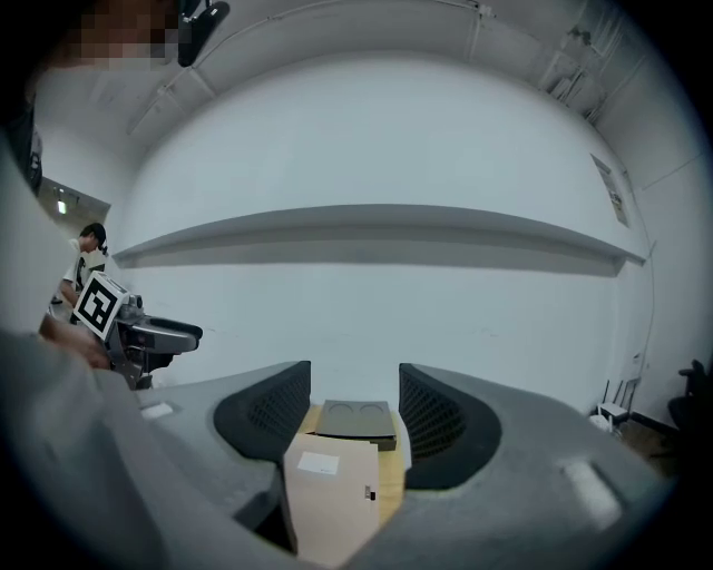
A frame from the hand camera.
I need to know: is the surface at (354, 192) nearer the camera than the surface at (315, 340) is? Write 1 for yes and 0 for no.
1
Distance of the surface at (338, 194) from the lens, in cm?
48.6 cm
I need to know which is nearer the camera, the surface at (277, 406) or the surface at (350, 373).
the surface at (277, 406)
What's the depth to the surface at (406, 405), in cm?
7.9 cm
Could you estimate how far the surface at (485, 325) is from the camera, in cm?
54.6 cm
How much is the distance from the surface at (406, 405) to the surface at (350, 373), in cm?
58.8 cm
